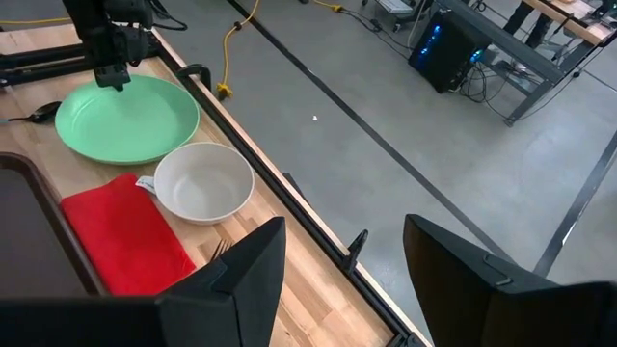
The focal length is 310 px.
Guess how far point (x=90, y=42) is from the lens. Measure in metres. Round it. Somewhere near 0.57 m.
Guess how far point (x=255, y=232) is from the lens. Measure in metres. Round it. Somewhere near 0.09 m.
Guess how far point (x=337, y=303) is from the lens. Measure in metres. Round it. Somewhere near 0.55 m.
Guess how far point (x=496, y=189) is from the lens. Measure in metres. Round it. Somewhere near 2.20 m.
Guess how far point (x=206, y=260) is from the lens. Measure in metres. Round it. Somewhere near 0.54 m.
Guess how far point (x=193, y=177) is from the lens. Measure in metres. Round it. Somewhere near 0.61 m.
